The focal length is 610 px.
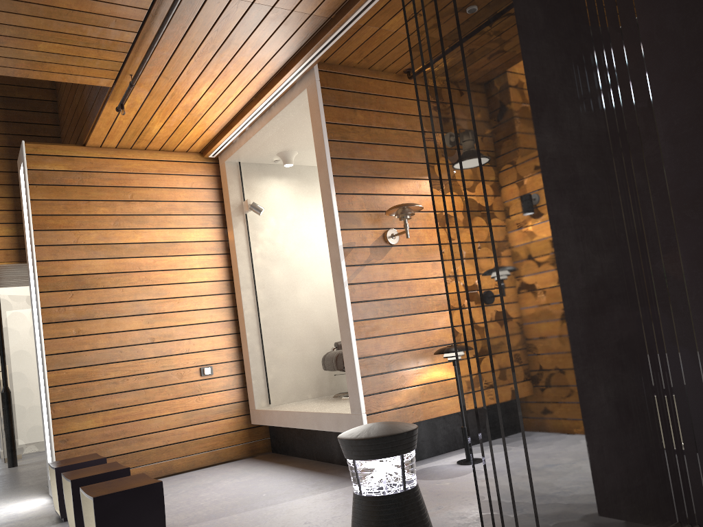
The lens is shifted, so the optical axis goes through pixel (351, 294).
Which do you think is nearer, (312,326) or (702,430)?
(702,430)

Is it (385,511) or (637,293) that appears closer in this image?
(385,511)

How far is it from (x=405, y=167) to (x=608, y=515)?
343cm

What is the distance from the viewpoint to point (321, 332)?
20.8 feet

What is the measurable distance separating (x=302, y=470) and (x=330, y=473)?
1.17 ft

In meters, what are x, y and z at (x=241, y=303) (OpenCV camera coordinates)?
(-1.07, 0.10, 5.92)

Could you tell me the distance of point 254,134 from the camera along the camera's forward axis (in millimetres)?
5411

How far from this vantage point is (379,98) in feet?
15.7

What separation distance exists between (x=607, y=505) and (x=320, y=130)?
335 cm

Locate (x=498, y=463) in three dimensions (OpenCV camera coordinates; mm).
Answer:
(435, 504, 1804)

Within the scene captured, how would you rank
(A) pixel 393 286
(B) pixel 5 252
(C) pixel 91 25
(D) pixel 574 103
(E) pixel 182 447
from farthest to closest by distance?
1. (B) pixel 5 252
2. (E) pixel 182 447
3. (A) pixel 393 286
4. (C) pixel 91 25
5. (D) pixel 574 103

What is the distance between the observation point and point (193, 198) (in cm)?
599

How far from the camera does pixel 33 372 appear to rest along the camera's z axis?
8836 mm

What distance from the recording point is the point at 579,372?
1.85 meters

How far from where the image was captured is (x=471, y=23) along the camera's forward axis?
5.96 feet

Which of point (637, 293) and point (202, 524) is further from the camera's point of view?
point (202, 524)

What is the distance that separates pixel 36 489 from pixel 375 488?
5.14 m

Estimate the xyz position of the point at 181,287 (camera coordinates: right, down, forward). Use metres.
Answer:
(-1.62, -0.06, 5.80)

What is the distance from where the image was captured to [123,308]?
549cm

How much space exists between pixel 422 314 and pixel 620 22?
2737 mm

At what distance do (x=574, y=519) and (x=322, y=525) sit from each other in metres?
1.89

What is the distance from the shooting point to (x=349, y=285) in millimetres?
4395

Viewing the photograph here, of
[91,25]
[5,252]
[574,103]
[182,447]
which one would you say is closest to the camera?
[574,103]
